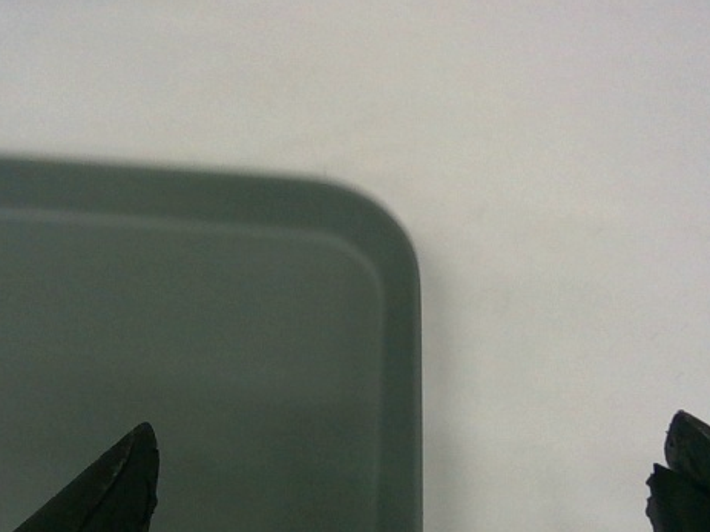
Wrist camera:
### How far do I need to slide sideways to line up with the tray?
Left 10.3 cm

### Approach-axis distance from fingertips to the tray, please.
8.3 cm

